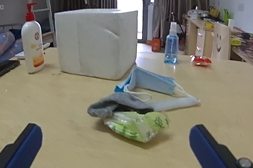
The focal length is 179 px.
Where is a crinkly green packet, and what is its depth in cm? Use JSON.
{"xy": [138, 123], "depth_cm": 22.4}
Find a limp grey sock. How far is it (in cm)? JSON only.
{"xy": [115, 105], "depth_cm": 25.7}
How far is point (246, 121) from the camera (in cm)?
25.4
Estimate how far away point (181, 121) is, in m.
0.275
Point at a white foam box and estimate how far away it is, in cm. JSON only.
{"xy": [96, 44], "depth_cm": 40.4}
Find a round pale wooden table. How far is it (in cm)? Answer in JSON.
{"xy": [173, 166], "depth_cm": 19.1}
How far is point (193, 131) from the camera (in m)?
0.103
